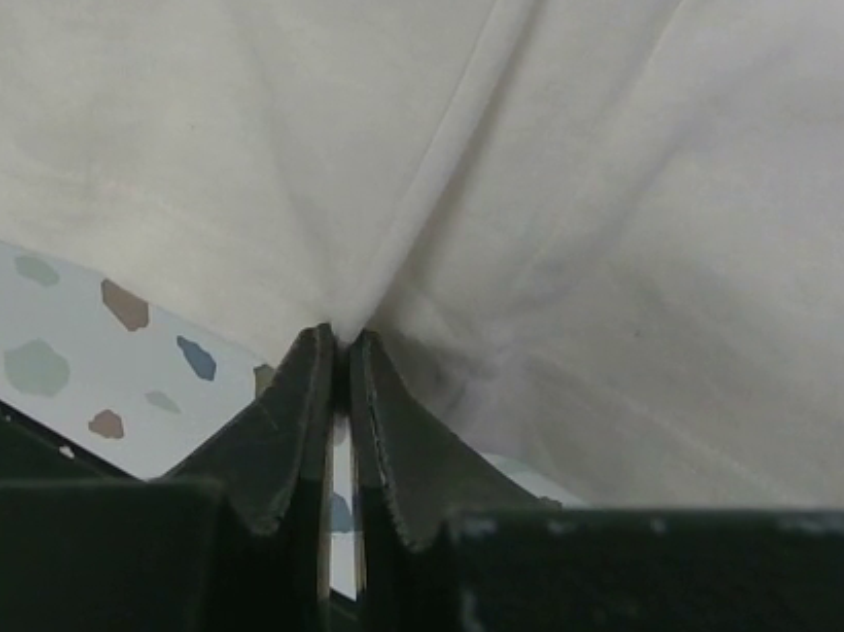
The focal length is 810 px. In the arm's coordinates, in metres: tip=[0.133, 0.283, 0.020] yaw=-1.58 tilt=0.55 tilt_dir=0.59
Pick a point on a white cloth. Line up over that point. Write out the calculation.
White cloth: at (569, 64)
Where the gripper would land: (355, 332)
Offset right in the image ≈ 0.035 m
Offset up in the image ≈ 0.053 m
Image right, in the arm's axes = (cos(yaw), sin(yaw)) = (cos(-1.58), sin(-1.58)) = (-0.009, -1.000)
Image up, in the arm's axes = (-sin(yaw), cos(yaw)) = (1.000, -0.009)
Move = offset right × image right + offset up × image up = 0.035 × (-0.009, -1.000) + 0.053 × (1.000, -0.009) = (0.053, -0.035) m
Goal = tip + move = (0.133, 0.283) + (0.053, -0.035) = (0.186, 0.248) m
Distance to move = √(0.053² + (-0.035)²) = 0.064 m
Lined up to begin with (within 0.02 m)? 0.064 ≥ 0.02, so no
